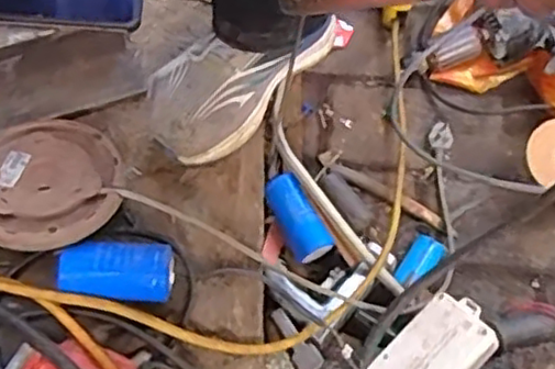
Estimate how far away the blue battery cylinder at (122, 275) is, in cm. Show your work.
Edges: (56, 267), (175, 275)
Physical size: about 10.8 cm
Size in the image = sqrt((175 - 56)^2 + (275 - 267)^2) = 119 px
Focal length: about 720 px
Depth = focal length * physical size / size in the image = 720 * 10.8 / 119 = 65.3 cm
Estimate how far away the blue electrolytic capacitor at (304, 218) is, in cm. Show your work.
Edges: (269, 179), (320, 258)
Physical size: about 11.0 cm
Size in the image = sqrt((320 - 269)^2 + (258 - 179)^2) = 94 px
Depth = focal length * physical size / size in the image = 720 * 11.0 / 94 = 84.3 cm
